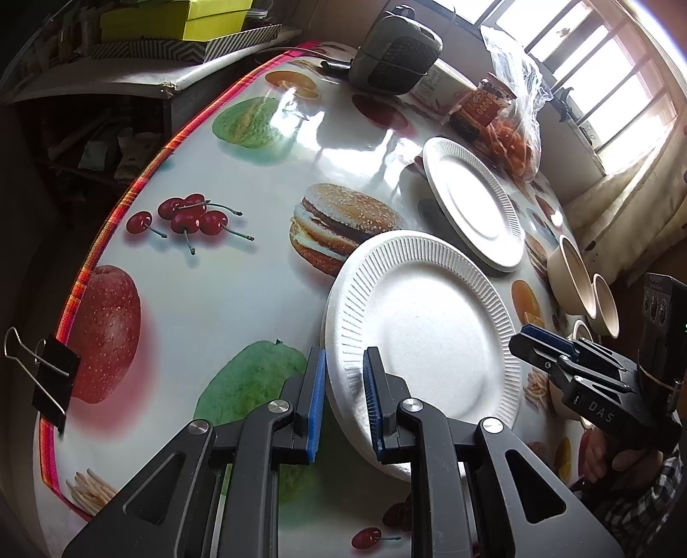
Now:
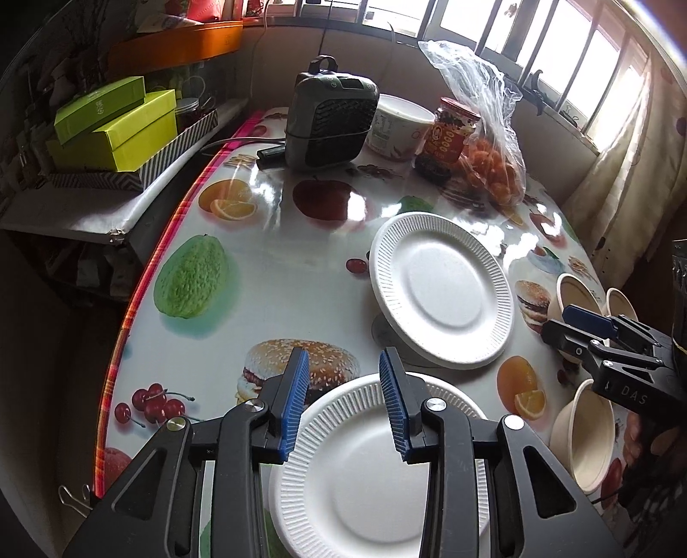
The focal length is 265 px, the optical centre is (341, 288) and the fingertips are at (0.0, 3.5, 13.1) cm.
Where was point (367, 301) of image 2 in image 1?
[414, 188]
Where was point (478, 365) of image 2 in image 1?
[497, 267]
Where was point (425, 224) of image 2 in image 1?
[461, 154]
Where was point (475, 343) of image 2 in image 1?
[496, 251]
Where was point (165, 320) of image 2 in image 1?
[223, 145]
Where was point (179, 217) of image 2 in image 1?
[244, 84]
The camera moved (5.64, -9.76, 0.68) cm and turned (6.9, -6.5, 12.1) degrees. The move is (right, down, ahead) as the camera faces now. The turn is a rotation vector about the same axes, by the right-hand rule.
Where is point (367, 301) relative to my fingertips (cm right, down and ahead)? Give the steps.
In image 1: (414, 188)
Lens distortion: too large to triangulate
Depth ≈ 23.5 cm
Right of the camera = (x - centre x) · depth / focal length = (367 - 341) · 23.5 / 265 = 2.3 cm
Down from the camera = (y - centre y) · depth / focal length = (301 - 288) · 23.5 / 265 = 1.2 cm
From the fingertips = (right, down, depth) - fingertips = (2.3, 1.2, 23.5) - (0.0, 3.5, 13.1) = (2.3, -2.3, 10.4) cm
Between the fingers? no
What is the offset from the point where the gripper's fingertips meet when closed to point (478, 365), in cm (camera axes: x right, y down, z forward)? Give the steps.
In image 1: (497, 267)
Lens distortion: too large to triangulate
Depth ≈ 20.7 cm
Right of the camera ≈ 12.2 cm
Down from the camera ≈ 6.9 cm
From the fingertips = (right, down, depth) - fingertips = (12.2, 6.9, 20.7) - (0.0, 3.5, 13.1) = (12.2, 3.4, 7.6) cm
Between the fingers? no
